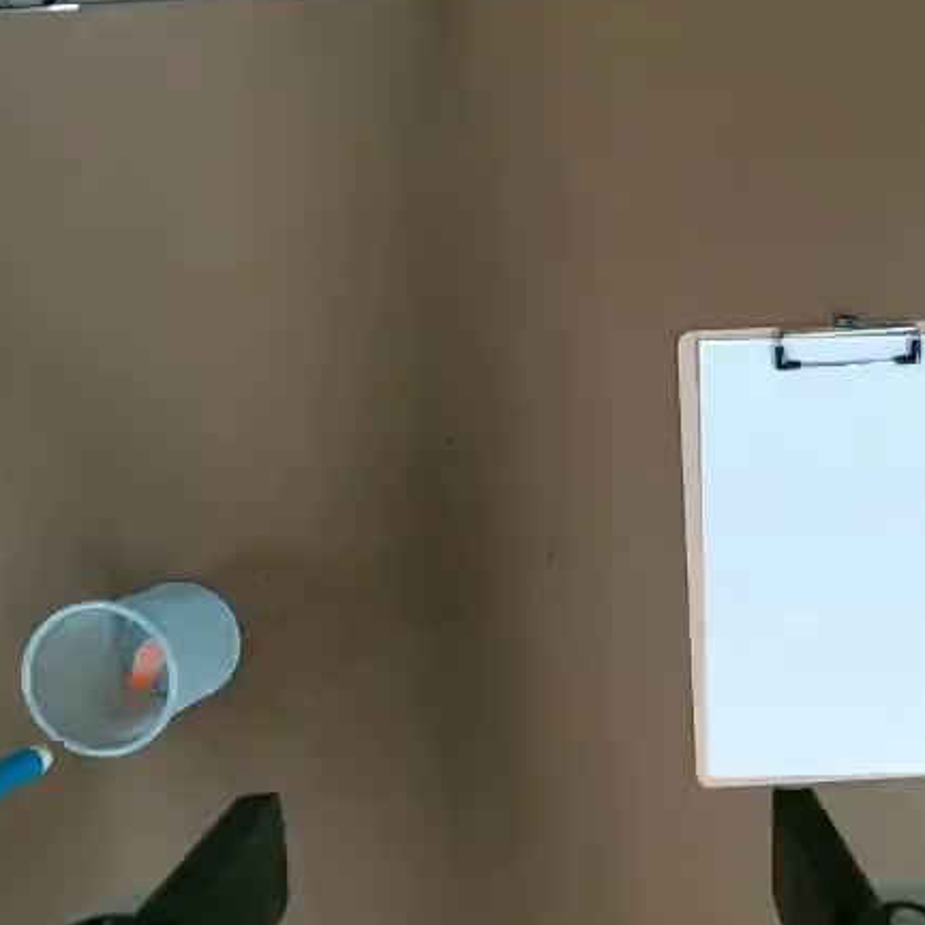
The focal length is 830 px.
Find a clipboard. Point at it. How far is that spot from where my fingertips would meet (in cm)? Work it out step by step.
Where the fingertips would meet: pixel (535, 795), depth ≈ 15.6 cm
Clipboard: pixel (851, 448), depth ≈ 55.9 cm
Forward = object depth - fingertip depth = 55.9 - 15.6 = 40.3 cm
Right of the fingertips ≈ 19.1 cm
Down from the fingertips ≈ -9.3 cm
Total distance = √(forward² + right² + down²) = √(40.3² + 19.1² + (-9.3)²) = 45.6 cm
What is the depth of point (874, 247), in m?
0.553
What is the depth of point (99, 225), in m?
0.553
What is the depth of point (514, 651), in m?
0.568
